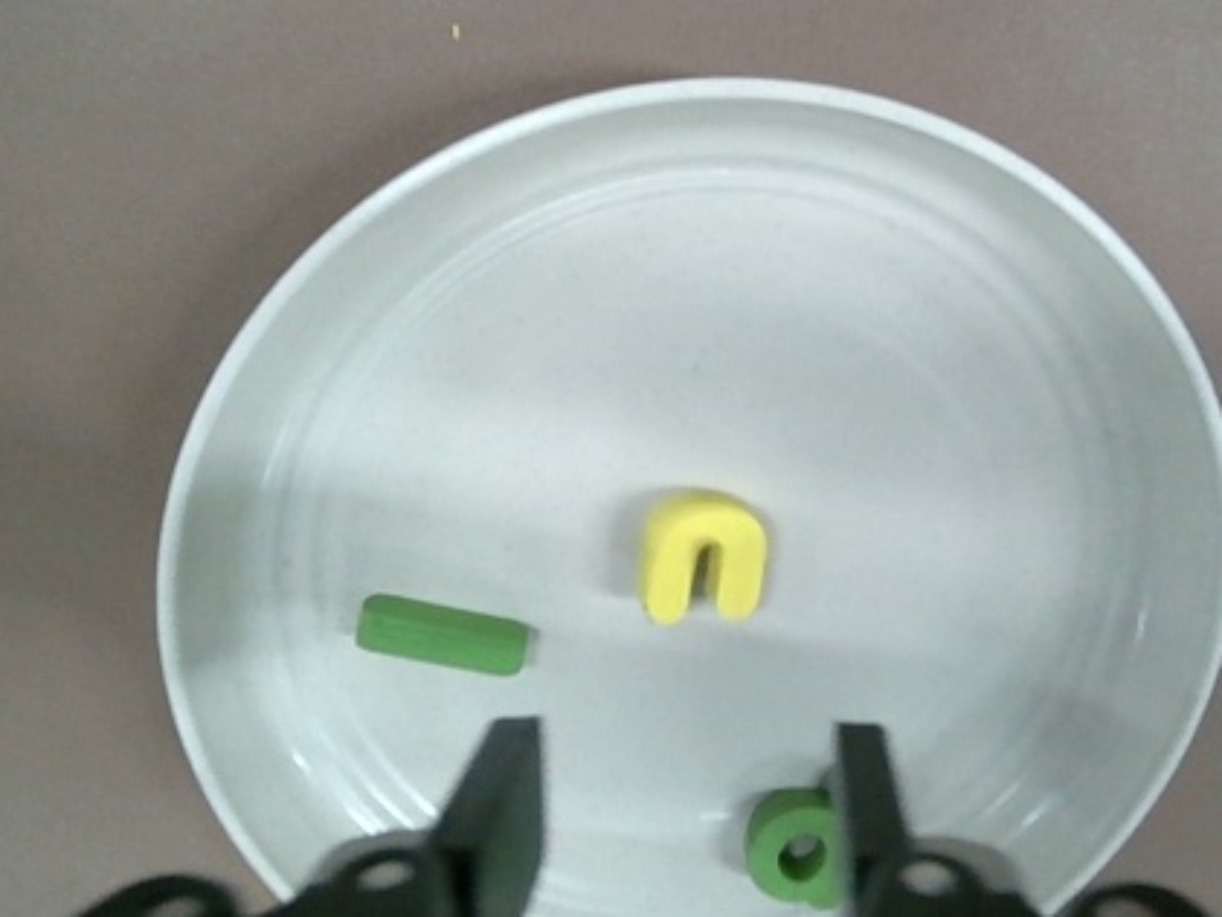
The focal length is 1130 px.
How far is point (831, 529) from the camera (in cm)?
22.6
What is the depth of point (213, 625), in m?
0.198
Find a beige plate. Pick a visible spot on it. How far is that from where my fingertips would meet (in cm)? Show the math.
Where the fingertips would meet: pixel (693, 787), depth ≈ 16.4 cm
Beige plate: pixel (300, 407), depth ≈ 19.3 cm
Forward = object depth - fingertip depth = 19.3 - 16.4 = 2.9 cm
Right of the fingertips ≈ -7.0 cm
Down from the fingertips ≈ -5.5 cm
Distance = √(forward² + right² + down²) = √(2.9² + (-7.0)² + (-5.5)²) = 9.4 cm
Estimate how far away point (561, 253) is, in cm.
19.8
